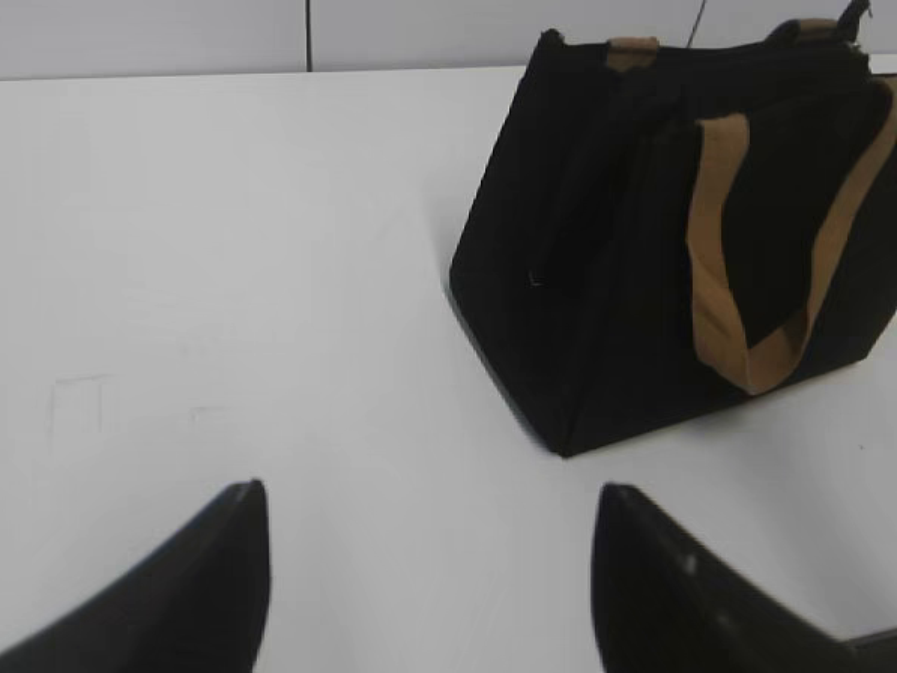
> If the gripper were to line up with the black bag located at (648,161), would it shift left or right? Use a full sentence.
To reach the black bag located at (648,161), the hand has to go right.
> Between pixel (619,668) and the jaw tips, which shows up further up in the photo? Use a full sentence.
The jaw tips are further up in the photo.
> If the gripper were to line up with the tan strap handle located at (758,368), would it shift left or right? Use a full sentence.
To reach the tan strap handle located at (758,368), the hand has to go right.
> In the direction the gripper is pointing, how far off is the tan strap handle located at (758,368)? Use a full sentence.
Ignoring sideways offset, the tan strap handle located at (758,368) is ahead of the fingertips along the gripper's axis by 25.1 centimeters.
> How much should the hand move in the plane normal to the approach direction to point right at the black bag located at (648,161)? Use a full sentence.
Move the gripper 8.7 centimeters to the right and 3.6 centimeters up.
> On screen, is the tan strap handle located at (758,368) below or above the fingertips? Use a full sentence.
In the shot, the tan strap handle located at (758,368) is above the fingertips.
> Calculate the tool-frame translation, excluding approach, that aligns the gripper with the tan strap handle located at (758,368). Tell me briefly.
It's 16.9 centimeters to the right and 7.5 centimeters down.
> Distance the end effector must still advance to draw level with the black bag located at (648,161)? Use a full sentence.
To be level with the black bag located at (648,161), the gripper must still advance 20.0 centimeters.
